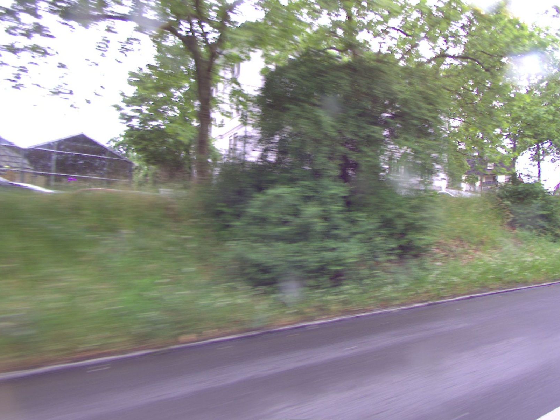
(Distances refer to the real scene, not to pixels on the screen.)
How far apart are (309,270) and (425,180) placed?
3184 millimetres

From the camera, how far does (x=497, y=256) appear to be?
9645 millimetres

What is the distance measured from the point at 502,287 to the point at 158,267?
786 centimetres

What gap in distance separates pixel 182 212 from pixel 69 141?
20587mm

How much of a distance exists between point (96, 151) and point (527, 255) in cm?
2827

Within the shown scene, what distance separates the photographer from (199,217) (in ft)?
27.8

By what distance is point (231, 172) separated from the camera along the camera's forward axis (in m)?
8.70

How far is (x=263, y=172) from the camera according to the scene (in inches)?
329

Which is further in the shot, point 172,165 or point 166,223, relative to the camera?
point 172,165

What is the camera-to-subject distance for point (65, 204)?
7376mm

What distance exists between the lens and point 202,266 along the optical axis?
687 centimetres

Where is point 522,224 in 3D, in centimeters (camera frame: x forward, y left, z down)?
(1412, -1030, 61)

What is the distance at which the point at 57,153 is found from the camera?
27.9 meters

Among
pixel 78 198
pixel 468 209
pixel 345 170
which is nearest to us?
pixel 78 198

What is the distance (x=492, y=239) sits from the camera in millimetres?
12190

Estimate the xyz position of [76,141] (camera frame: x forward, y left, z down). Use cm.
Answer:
(2716, 1544, -500)

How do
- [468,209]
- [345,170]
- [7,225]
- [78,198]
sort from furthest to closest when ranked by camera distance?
[468,209] > [345,170] > [78,198] > [7,225]

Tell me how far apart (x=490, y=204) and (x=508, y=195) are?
89 cm

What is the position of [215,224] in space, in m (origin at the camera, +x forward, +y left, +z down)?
(8.27, 1.51, 0.34)

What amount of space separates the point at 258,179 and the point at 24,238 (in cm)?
460

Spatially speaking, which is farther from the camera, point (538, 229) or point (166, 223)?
point (538, 229)

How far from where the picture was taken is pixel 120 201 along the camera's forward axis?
8.34 metres

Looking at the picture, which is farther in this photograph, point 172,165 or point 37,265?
point 172,165
